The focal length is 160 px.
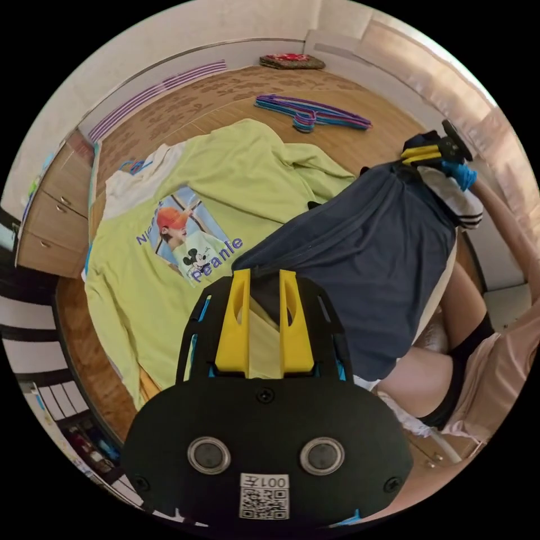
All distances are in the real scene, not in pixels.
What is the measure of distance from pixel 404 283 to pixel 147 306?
0.54 m

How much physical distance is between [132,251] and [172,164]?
22.5cm

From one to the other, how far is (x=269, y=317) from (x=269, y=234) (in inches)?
5.09

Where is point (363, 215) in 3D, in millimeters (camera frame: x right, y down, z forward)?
(192, -122, 292)

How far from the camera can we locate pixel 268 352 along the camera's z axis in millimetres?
218

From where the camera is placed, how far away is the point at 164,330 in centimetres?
23.8

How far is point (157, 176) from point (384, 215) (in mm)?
551

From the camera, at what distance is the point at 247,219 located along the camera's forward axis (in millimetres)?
248

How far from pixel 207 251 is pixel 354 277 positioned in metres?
0.26

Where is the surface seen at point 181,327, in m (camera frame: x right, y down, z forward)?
(-0.160, 0.094, 0.239)

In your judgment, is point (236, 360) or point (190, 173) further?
point (190, 173)

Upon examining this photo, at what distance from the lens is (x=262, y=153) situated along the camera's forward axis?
267 millimetres

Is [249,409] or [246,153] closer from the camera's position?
[249,409]

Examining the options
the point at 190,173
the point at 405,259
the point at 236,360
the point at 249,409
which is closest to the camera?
the point at 249,409

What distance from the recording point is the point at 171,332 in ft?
0.78

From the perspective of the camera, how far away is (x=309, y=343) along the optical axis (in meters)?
0.07

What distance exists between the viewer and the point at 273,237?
0.23 m

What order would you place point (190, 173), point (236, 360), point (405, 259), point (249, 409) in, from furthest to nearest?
point (405, 259)
point (190, 173)
point (236, 360)
point (249, 409)

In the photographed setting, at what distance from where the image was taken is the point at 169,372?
0.733 feet

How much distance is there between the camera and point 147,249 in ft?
0.83

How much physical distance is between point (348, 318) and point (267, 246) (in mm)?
185

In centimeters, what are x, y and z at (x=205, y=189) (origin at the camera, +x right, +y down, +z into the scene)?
(-11.5, -14.1, 23.2)

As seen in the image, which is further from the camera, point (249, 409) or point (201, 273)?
point (201, 273)
